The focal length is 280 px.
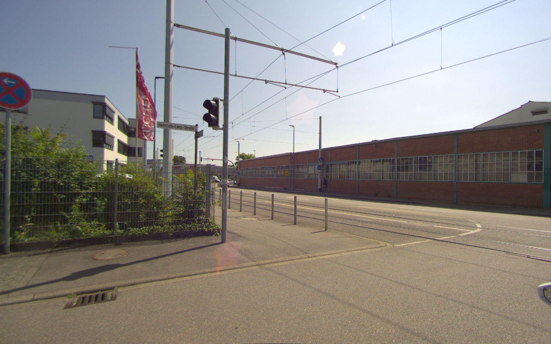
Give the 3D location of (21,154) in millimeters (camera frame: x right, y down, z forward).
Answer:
(-5039, -364, 5553)

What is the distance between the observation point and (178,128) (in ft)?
22.9

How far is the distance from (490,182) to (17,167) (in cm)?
2408

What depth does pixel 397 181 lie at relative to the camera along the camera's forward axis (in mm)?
25366

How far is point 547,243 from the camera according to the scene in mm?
6719

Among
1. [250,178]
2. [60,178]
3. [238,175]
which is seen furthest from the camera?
[238,175]

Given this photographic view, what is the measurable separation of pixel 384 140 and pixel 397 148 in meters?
1.62

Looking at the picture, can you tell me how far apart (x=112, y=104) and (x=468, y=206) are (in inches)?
1704

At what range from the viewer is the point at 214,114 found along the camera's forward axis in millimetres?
5799

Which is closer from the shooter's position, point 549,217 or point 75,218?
point 75,218

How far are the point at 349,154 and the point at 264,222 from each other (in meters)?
23.8

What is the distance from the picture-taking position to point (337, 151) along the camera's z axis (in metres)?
33.1

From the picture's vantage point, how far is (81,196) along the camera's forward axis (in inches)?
239

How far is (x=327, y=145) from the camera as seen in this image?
113ft

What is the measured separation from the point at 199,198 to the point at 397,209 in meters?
10.5

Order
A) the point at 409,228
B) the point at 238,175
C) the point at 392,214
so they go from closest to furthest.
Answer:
the point at 409,228 < the point at 392,214 < the point at 238,175

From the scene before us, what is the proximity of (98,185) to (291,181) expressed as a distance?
1417 inches

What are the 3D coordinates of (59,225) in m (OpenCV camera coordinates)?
(-4.27, 0.96, 5.53)

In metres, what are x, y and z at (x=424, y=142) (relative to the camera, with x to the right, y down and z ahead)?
(12.16, -2.54, 23.38)

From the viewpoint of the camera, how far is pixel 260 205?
599 inches

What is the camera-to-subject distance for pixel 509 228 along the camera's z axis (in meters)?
8.81

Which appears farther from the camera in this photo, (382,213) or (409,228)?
(382,213)

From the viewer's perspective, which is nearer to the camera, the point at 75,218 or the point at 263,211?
the point at 75,218
